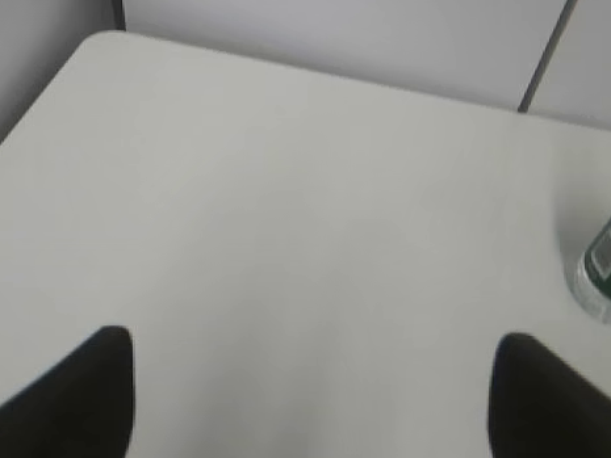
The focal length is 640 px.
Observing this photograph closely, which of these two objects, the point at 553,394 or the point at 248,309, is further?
the point at 248,309

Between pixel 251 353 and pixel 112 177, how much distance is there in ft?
0.611

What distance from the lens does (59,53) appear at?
0.618 meters

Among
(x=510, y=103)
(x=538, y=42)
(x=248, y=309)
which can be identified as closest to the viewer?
(x=248, y=309)

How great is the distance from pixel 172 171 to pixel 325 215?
126 millimetres

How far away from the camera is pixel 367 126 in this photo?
22.22 inches

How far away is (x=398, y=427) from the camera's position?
38.8 centimetres

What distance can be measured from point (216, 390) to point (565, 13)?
15.67 inches

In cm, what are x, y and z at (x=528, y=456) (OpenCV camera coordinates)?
(3.6, 3.6, 10.6)

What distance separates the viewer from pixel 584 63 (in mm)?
547

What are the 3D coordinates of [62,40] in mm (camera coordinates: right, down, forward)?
(-233, -182, 615)

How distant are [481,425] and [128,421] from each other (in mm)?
318

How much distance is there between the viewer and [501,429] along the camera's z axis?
0.117 m

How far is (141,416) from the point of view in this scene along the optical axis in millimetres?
379

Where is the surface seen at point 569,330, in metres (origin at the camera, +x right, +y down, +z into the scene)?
(0.178, 0.068, 0.444)

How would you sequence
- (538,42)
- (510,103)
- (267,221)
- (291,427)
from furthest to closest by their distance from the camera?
1. (510,103)
2. (538,42)
3. (267,221)
4. (291,427)

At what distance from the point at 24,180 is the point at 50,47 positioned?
0.174 m

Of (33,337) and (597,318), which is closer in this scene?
(33,337)

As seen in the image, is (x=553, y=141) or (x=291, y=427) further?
(x=553, y=141)

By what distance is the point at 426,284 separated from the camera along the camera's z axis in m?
0.458

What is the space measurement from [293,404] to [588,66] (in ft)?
1.254

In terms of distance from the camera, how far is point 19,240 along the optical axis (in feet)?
1.482

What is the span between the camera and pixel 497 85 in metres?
0.584
